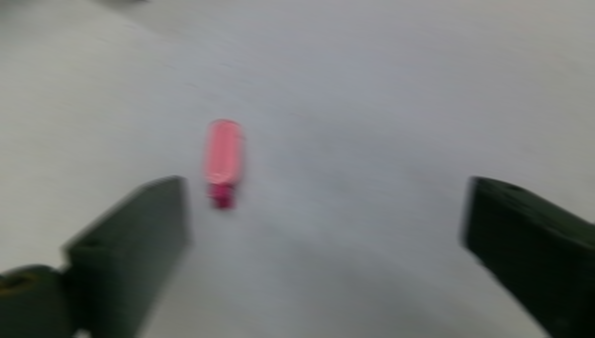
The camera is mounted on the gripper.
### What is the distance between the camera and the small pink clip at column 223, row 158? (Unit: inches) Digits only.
6.0

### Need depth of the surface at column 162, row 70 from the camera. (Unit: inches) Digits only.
7.9

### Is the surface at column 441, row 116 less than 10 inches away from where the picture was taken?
Yes.

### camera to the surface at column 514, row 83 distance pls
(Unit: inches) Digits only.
7.8

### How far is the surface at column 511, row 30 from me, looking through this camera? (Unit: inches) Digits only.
9.1

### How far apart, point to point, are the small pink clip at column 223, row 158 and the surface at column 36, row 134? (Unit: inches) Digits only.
4.5

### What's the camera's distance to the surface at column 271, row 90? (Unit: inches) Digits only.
7.5

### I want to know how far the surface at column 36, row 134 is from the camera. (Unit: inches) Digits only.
6.7

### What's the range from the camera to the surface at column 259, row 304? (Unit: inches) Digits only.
4.9

